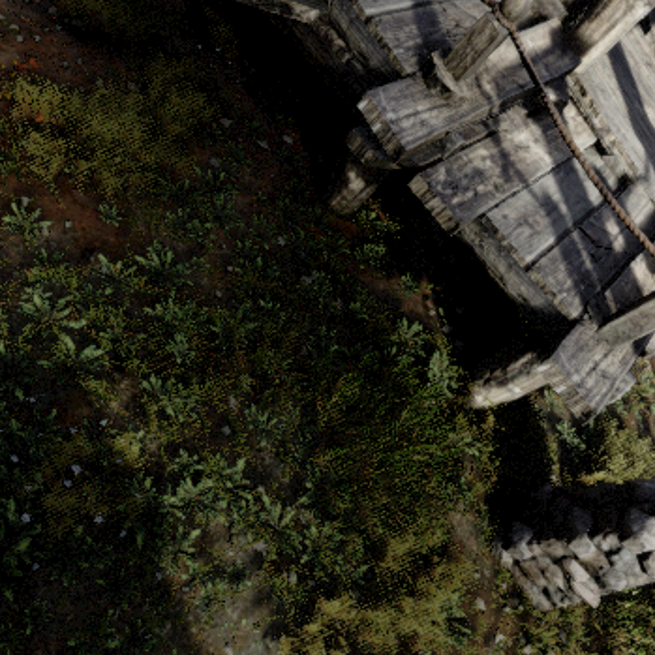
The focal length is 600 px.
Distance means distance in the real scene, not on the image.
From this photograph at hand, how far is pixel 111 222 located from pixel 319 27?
223cm

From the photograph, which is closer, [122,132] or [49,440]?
[49,440]

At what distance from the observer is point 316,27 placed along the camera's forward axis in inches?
191

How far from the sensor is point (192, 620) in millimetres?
3404

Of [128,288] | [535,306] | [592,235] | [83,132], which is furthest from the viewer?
[592,235]

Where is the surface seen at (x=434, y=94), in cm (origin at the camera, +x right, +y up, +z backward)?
(76, 171, -471)

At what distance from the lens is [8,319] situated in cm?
337

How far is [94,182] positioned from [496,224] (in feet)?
9.73

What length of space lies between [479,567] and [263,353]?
7.48ft

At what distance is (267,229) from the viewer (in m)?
5.03

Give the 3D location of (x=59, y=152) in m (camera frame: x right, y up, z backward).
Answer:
(-1.89, 1.21, -4.10)

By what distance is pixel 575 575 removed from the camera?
471cm

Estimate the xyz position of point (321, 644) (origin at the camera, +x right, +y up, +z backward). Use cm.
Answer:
(-5, -201, -368)

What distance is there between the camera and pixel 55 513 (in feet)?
10.3

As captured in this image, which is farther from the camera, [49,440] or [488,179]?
[488,179]

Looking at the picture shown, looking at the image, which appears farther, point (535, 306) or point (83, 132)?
point (535, 306)

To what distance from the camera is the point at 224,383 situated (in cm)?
414

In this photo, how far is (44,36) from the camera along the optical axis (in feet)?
16.1

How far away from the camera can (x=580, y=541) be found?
15.0ft

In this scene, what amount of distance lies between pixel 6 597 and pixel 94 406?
115cm

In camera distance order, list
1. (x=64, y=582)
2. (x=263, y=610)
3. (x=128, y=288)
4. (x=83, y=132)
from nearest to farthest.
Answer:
1. (x=64, y=582)
2. (x=263, y=610)
3. (x=128, y=288)
4. (x=83, y=132)

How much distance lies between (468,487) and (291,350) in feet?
6.24

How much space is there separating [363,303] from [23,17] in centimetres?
365
